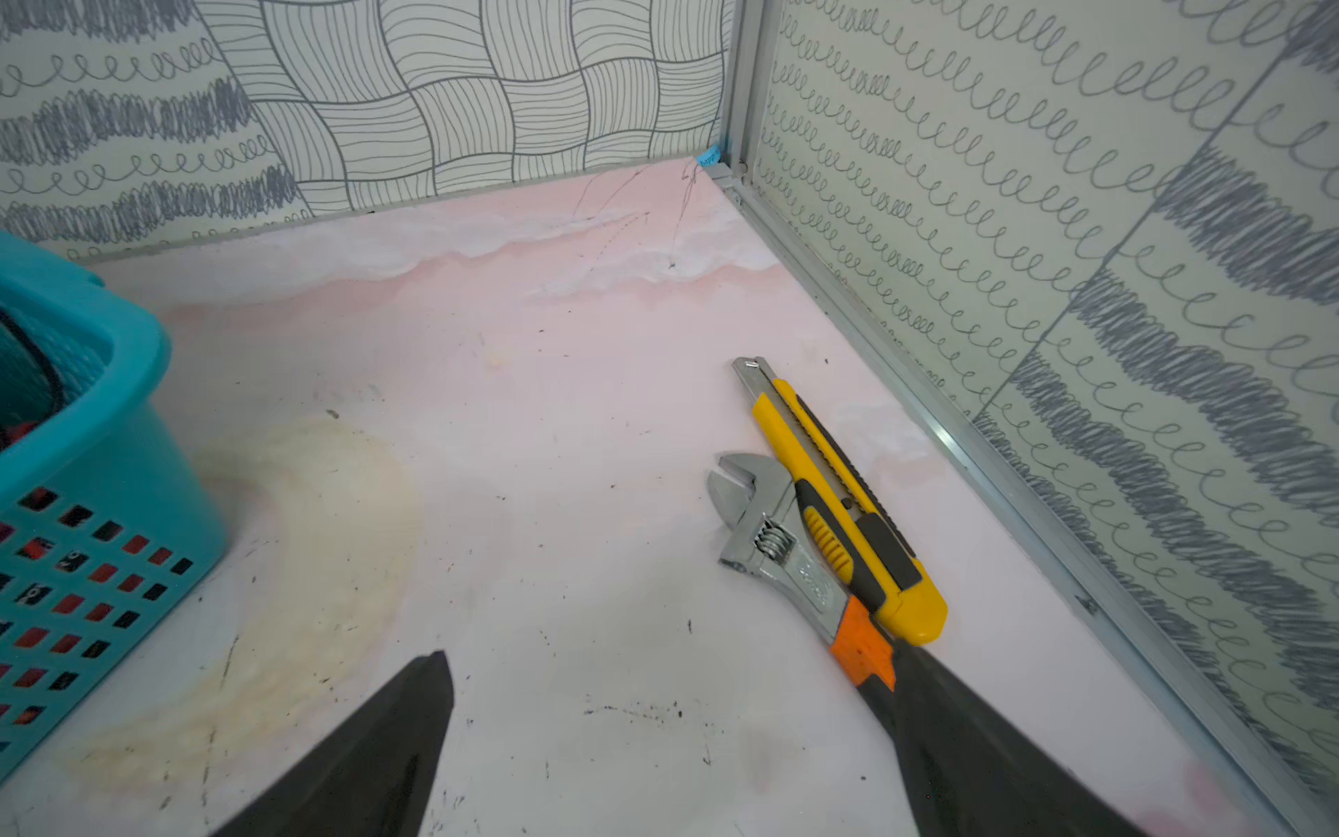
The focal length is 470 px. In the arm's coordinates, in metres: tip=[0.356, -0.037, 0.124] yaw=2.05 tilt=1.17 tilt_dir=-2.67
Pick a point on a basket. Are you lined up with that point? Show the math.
Basket: pixel (109, 464)
Going straight down, the gripper lands at: (655, 752)
Offset right in the picture ≈ -0.177 m
Offset up in the picture ≈ 0.058 m
Picture right, in the arm's axes = (cos(yaw), sin(yaw)) = (cos(2.05), sin(2.05)) = (-0.461, 0.887)
Picture up, in the arm's axes = (-sin(yaw), cos(yaw)) = (-0.887, -0.461)
Move = offset right × picture right + offset up × picture up = -0.177 × (-0.461, 0.887) + 0.058 × (-0.887, -0.461) = (0.030, -0.184) m
Goal = tip + move = (0.356, -0.037) + (0.030, -0.184) = (0.386, -0.221) m
Length of the move = √(0.030² + (-0.184)²) = 0.186 m
Lined up (within 0.02 m)? 0.186 ≥ 0.02, so no
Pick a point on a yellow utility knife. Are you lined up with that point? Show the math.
Yellow utility knife: pixel (841, 500)
Going straight down, the gripper lands at: (655, 752)
Offset right in the picture ≈ 0.087 m
Offset up in the picture ≈ 0.093 m
Picture right, in the arm's axes = (cos(yaw), sin(yaw)) = (cos(2.05), sin(2.05)) = (-0.461, 0.887)
Picture up, in the arm's axes = (-sin(yaw), cos(yaw)) = (-0.887, -0.461)
Move = offset right × picture right + offset up × picture up = 0.087 × (-0.461, 0.887) + 0.093 × (-0.887, -0.461) = (-0.123, 0.034) m
Goal = tip + move = (0.356, -0.037) + (-0.123, 0.034) = (0.233, -0.003) m
Length of the move = √((-0.123)² + 0.034²) = 0.128 m
Lined up (within 0.02 m)? 0.128 ≥ 0.02, so no
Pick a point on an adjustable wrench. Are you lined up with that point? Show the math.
Adjustable wrench: pixel (782, 544)
Going straight down, the gripper lands at: (655, 752)
Offset right in the picture ≈ 0.057 m
Offset up in the picture ≈ 0.074 m
Picture right, in the arm's axes = (cos(yaw), sin(yaw)) = (cos(2.05), sin(2.05)) = (-0.461, 0.887)
Picture up, in the arm's axes = (-sin(yaw), cos(yaw)) = (-0.887, -0.461)
Move = offset right × picture right + offset up × picture up = 0.057 × (-0.461, 0.887) + 0.074 × (-0.887, -0.461) = (-0.092, 0.016) m
Goal = tip + move = (0.356, -0.037) + (-0.092, 0.016) = (0.264, -0.021) m
Length of the move = √((-0.092)² + 0.016²) = 0.093 m
Lined up (within 0.02 m)? 0.093 ≥ 0.02, so no
